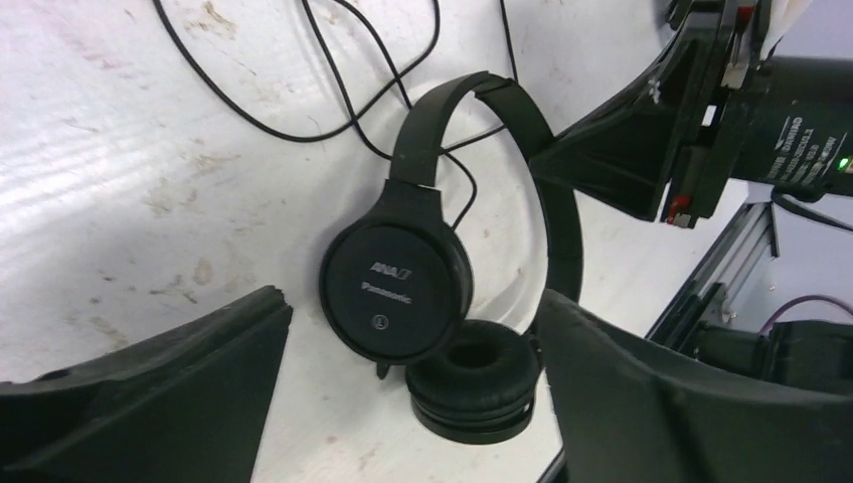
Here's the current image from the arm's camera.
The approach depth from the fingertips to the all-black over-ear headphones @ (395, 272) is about 2.7cm.
